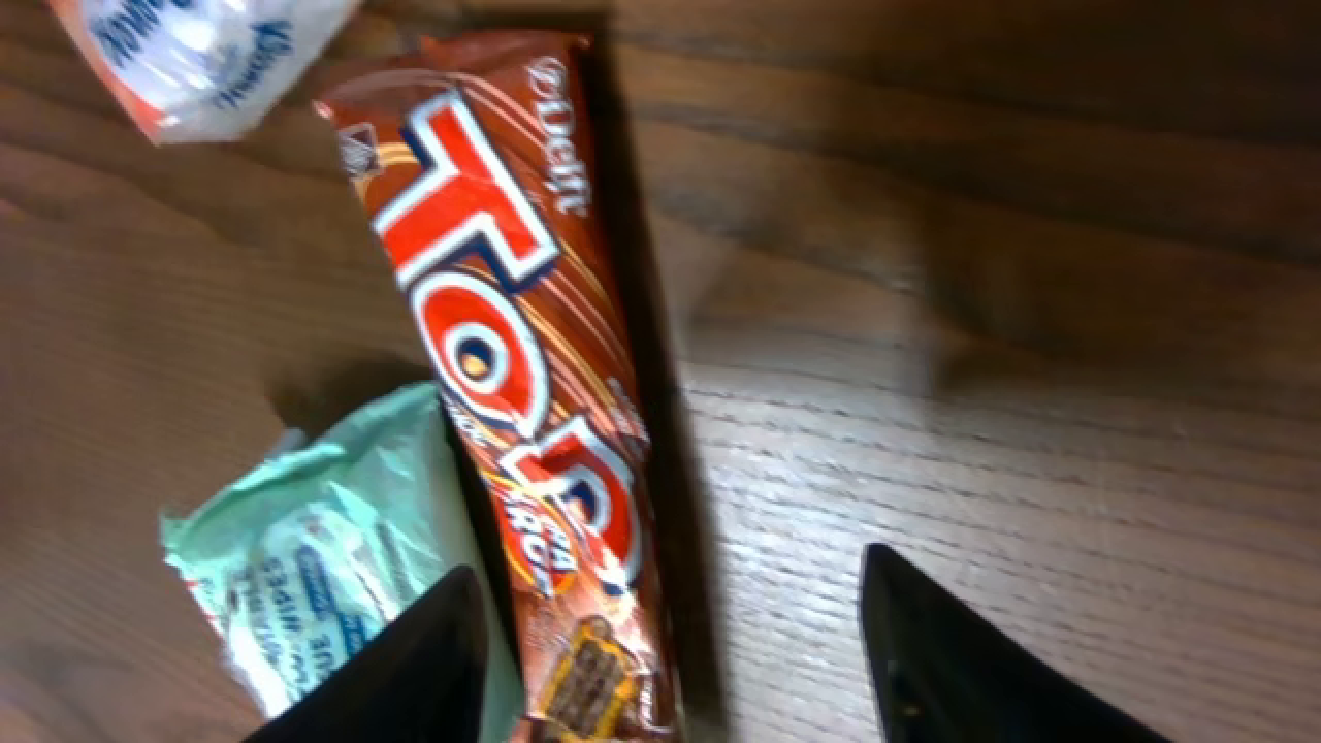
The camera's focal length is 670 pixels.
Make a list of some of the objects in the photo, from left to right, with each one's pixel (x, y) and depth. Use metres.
- white candy packet: [184, 71], 0.120 m
- light green candy packet: [306, 558], 0.143 m
- brown candy bar wrapper: [469, 157], 0.111 m

